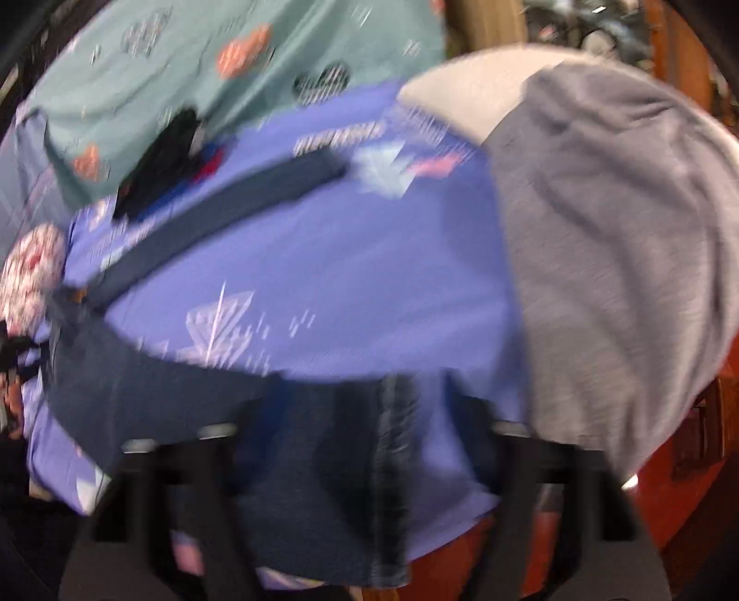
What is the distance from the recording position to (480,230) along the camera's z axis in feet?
0.899

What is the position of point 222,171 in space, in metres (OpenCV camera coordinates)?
(-0.295, -0.267, 0.488)

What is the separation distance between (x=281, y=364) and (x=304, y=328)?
0.038m

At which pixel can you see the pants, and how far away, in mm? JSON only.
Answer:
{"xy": [185, 398], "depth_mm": 211}

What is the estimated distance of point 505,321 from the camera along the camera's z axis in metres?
0.203

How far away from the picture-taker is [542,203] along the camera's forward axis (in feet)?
0.696

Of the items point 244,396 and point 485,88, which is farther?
point 485,88

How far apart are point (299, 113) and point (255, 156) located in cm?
16.6

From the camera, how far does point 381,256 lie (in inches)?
10.93

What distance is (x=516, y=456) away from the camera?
0.197 feet

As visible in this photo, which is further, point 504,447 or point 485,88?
point 485,88

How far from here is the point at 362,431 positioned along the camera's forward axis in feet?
0.552

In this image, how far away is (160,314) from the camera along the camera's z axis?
29.6 cm

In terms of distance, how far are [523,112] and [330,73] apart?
21.85 inches

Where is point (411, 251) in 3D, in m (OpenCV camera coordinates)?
(0.044, -0.049, 0.275)

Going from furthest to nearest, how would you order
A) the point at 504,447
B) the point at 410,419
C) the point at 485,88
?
the point at 485,88 → the point at 410,419 → the point at 504,447

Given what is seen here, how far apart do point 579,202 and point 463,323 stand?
0.146 metres

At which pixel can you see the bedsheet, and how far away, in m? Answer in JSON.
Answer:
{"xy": [347, 278], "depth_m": 0.268}

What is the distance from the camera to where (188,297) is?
0.990ft
